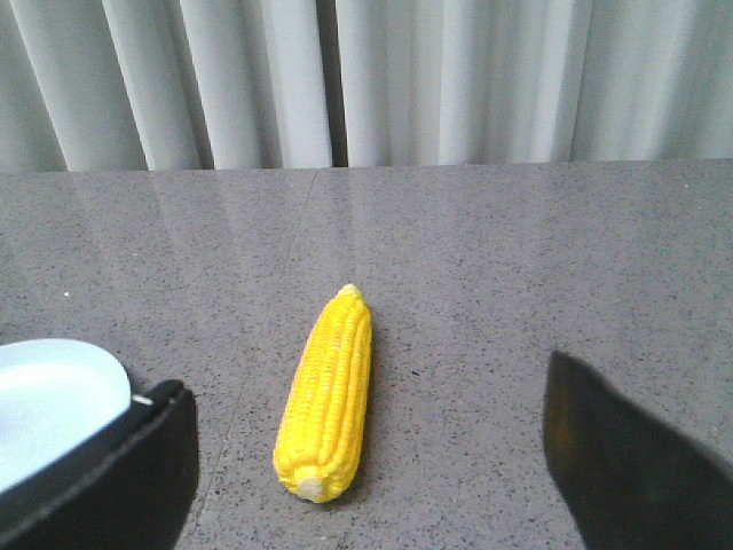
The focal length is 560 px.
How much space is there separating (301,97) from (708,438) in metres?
0.529

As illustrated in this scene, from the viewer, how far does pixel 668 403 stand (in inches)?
14.81

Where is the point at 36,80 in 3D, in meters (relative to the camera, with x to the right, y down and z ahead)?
(-0.408, -0.226, 0.710)

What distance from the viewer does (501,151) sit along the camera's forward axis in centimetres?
71.4

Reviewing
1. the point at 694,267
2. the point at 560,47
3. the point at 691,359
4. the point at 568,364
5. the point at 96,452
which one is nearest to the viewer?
the point at 96,452

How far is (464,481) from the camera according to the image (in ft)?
1.101

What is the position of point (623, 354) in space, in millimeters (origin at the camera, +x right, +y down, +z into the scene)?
(191, 68, 415)

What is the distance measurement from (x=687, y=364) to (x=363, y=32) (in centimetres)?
46.2

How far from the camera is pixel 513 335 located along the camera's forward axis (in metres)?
0.439

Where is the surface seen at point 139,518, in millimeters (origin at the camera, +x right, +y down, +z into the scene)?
(-35, 40, 90)

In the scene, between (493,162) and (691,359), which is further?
(493,162)

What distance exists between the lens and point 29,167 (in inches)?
30.43

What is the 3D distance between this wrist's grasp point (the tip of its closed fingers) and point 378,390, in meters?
0.289

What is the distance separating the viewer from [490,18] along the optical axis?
62.7 centimetres

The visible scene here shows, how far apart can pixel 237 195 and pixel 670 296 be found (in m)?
0.457

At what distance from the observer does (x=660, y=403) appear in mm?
376

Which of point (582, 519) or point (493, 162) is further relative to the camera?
point (493, 162)

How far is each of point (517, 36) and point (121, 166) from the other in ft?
1.734

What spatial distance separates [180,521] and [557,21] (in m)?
0.639

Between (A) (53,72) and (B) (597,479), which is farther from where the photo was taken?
(A) (53,72)

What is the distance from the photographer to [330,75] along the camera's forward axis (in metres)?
0.671

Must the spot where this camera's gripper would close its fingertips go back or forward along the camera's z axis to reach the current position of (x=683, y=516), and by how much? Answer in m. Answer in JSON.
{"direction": "back", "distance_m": 0.046}

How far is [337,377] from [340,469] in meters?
0.057

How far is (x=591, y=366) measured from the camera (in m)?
0.407

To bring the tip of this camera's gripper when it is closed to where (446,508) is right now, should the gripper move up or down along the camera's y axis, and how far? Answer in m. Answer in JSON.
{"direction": "down", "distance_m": 0.108}

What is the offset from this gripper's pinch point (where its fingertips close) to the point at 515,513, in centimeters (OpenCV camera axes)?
(8.2, 10.9, 20.1)

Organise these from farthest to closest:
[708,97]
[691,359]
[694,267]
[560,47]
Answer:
[708,97] > [560,47] > [694,267] > [691,359]
